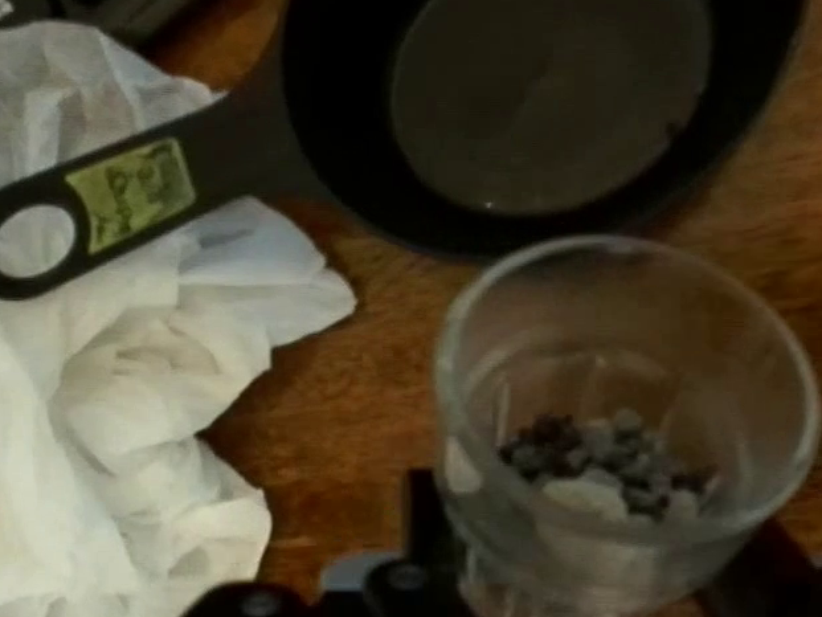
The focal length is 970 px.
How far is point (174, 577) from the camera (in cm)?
22.1
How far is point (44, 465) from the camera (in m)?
0.20
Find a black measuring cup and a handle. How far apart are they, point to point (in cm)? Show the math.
Black measuring cup: at (498, 95), depth ≈ 20.4 cm
Handle: at (156, 178), depth ≈ 18.7 cm
Offset in the image plane ≈ 7.1 cm
Depth offset = 20.4 − 18.7 = 1.7 cm
Total distance = √(offset in the image plane² + depth offset²) = √(7.1² + 1.7²) = 7.3 cm
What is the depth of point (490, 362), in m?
0.15
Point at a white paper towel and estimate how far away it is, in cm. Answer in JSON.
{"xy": [57, 506], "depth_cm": 19.5}
